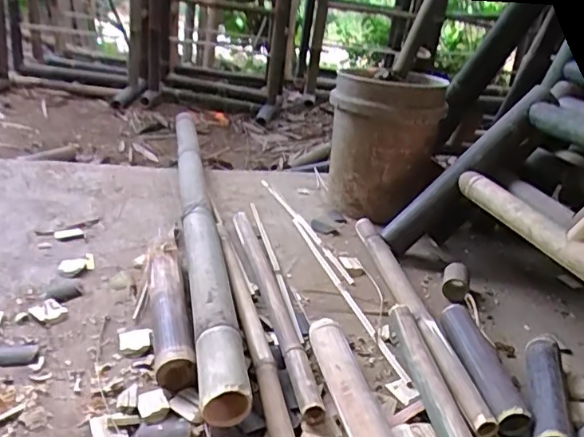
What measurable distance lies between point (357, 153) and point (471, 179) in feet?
0.984

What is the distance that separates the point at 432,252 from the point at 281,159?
123.1 cm

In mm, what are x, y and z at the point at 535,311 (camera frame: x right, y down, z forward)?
(502, 192, 1107)

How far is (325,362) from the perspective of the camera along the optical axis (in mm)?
818

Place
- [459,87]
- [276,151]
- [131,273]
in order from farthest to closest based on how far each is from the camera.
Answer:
[276,151]
[459,87]
[131,273]

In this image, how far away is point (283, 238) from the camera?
126.3cm

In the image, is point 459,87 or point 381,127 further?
point 459,87

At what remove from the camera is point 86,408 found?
2.451ft

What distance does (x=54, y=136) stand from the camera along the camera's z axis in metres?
2.088

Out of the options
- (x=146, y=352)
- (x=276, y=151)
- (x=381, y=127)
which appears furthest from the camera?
(x=276, y=151)

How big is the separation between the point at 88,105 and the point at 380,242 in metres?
1.879

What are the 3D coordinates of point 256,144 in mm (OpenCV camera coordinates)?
(-155, -322, 2341)

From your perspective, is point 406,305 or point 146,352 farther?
point 406,305

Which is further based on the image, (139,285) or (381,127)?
(381,127)

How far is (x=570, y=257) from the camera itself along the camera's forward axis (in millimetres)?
916

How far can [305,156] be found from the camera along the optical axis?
7.848 ft

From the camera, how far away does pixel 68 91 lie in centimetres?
260.7

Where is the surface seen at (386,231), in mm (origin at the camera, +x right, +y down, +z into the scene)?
(220, 31, 1248)

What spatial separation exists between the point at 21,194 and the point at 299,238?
2.313ft

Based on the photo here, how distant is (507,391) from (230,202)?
836 mm

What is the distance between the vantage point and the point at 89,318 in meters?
0.927

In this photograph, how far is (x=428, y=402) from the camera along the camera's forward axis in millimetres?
802

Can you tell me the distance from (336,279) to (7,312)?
614 millimetres
